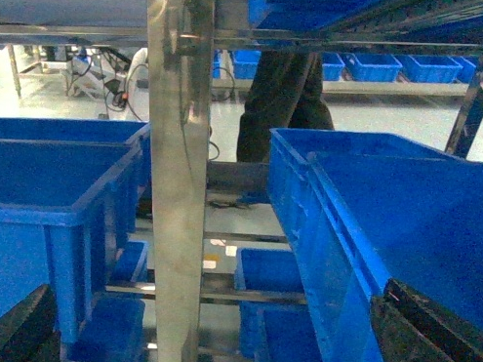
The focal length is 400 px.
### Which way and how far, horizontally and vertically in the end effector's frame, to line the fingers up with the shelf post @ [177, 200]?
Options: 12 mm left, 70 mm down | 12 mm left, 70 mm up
12 mm left, 70 mm down

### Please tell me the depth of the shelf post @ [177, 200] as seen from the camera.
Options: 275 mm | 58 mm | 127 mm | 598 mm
275 mm

